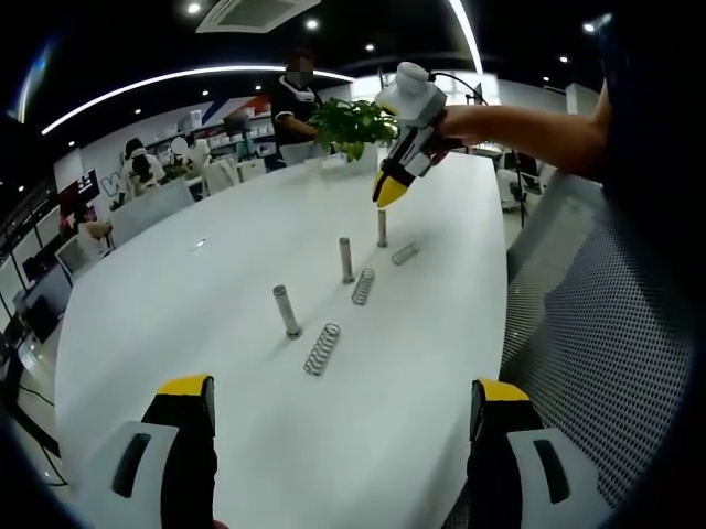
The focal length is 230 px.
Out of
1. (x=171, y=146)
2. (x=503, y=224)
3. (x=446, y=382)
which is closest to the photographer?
(x=446, y=382)

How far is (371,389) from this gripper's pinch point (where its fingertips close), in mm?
67

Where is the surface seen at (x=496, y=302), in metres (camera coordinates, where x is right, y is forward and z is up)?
(0.174, 0.233, -0.034)

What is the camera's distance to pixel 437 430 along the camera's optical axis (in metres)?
0.13

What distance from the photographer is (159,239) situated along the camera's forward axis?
551 mm

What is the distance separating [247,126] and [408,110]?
4.12m

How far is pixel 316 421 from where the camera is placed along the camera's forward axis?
0.15m

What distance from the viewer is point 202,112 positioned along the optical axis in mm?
3193

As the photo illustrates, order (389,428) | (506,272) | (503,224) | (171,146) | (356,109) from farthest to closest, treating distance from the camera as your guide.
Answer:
(171,146), (356,109), (503,224), (506,272), (389,428)

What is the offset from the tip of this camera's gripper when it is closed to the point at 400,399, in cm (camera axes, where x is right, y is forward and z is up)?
(3.7, 4.5, -4.0)

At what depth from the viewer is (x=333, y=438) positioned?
13.8 centimetres

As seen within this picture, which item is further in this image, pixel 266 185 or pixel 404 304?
pixel 266 185

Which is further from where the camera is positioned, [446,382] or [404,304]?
[404,304]

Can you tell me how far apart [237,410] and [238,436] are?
0.083 feet

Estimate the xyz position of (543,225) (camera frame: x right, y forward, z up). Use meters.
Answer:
(0.276, 0.240, 0.068)

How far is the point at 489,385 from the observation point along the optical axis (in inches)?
3.37

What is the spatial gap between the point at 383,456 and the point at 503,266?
0.29m

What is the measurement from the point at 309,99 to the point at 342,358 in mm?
1547

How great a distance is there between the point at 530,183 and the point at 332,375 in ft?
12.86

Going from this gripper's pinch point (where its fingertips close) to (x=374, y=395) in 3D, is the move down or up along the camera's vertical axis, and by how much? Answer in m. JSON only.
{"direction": "down", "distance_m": 0.038}

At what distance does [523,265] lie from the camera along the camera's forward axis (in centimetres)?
26.7

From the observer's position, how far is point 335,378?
0.18 metres

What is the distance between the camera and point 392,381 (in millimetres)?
175

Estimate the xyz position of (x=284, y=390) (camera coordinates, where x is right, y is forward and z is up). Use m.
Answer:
(-0.054, 0.173, -0.099)

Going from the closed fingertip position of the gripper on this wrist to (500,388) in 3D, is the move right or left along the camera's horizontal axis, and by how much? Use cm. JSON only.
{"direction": "right", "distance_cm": 6.6}

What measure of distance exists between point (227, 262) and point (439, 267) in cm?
33.8
